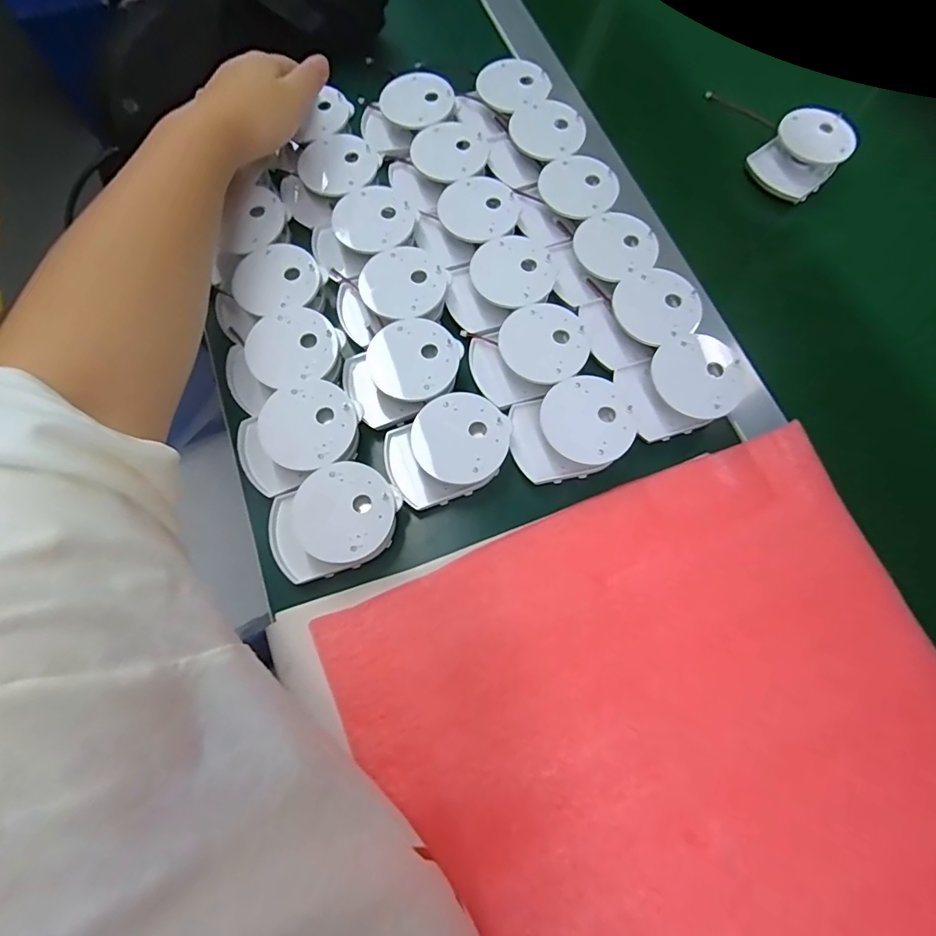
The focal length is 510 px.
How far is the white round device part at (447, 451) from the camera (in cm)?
34.1
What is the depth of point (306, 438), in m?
0.328
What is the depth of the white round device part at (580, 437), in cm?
34.6
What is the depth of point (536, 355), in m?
0.353
